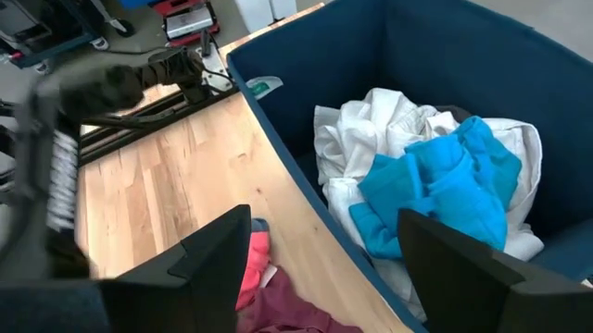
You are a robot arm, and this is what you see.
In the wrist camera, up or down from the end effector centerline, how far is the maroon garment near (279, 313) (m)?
0.285 meters down

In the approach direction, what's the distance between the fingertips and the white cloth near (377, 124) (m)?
0.317 meters

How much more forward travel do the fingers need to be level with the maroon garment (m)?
0.229 meters

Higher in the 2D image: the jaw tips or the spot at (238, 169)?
The spot at (238, 169)

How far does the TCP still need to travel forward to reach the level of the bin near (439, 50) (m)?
0.345 meters

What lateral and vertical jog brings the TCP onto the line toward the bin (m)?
0.183 meters right / 0.065 meters up

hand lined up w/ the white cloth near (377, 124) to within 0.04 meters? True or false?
False

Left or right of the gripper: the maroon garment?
Left

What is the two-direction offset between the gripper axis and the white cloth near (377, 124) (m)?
0.099 meters right / 0.033 meters down

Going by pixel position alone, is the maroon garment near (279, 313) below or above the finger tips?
Below

